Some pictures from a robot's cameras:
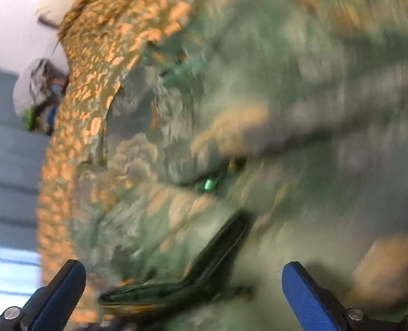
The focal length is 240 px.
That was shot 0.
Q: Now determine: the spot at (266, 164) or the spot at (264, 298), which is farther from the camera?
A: spot at (266, 164)
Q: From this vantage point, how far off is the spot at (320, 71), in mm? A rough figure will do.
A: 137
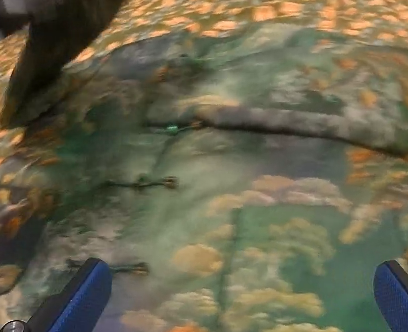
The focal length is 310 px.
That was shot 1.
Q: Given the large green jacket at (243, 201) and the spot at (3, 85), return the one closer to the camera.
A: large green jacket at (243, 201)
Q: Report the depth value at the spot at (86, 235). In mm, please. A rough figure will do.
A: 269
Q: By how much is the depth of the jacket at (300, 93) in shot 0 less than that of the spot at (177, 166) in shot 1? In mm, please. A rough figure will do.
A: 163
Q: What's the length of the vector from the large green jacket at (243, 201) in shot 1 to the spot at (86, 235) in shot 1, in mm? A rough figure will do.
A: 145
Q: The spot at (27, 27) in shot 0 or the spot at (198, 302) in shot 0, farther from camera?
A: spot at (27, 27) in shot 0
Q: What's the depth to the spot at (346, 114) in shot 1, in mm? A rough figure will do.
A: 307
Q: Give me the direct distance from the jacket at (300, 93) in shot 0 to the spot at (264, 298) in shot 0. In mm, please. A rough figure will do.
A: 132
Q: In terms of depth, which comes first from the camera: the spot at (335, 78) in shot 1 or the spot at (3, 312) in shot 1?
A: spot at (3, 312) in shot 1
